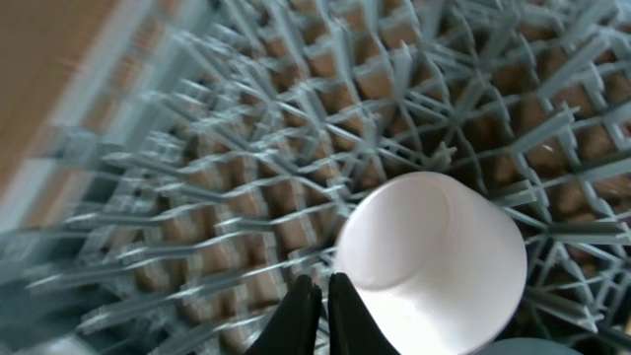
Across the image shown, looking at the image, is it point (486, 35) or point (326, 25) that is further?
point (326, 25)

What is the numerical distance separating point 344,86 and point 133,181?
0.742 ft

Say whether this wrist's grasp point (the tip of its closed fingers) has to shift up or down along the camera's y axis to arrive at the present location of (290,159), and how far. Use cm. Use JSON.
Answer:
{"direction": "up", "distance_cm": 5.1}

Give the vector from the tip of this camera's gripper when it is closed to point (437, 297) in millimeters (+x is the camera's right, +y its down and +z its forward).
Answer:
(68, 33, 83)

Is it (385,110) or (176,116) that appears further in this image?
(176,116)

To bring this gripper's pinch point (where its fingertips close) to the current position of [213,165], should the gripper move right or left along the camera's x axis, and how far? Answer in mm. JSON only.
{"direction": "left", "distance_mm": 101}

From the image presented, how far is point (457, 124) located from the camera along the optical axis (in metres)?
0.279

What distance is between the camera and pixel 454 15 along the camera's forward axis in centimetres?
29.5

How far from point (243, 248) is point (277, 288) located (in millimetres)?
50

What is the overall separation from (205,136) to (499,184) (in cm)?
27.3

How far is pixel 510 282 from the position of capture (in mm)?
181

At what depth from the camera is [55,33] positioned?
14.83 inches

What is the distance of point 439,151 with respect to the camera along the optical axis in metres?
0.278

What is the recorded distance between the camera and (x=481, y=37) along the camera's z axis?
287mm

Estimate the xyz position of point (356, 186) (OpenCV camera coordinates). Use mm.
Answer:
(34, 8, 287)

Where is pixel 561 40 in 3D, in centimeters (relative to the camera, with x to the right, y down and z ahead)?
(21.1, -11.9, 27.5)

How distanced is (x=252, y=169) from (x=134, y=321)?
17.4 cm

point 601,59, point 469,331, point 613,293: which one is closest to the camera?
point 469,331

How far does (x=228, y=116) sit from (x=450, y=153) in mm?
212

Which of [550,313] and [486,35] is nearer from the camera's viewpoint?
[550,313]

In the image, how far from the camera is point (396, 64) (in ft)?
0.969

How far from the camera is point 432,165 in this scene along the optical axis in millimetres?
276

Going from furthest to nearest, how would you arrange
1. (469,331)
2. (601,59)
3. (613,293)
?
(601,59) → (613,293) → (469,331)

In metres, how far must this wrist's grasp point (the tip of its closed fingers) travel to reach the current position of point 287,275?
0.197

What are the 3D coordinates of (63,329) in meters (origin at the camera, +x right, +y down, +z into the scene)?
(-0.206, 0.123, 0.257)

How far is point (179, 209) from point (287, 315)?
275 mm

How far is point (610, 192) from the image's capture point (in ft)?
0.817
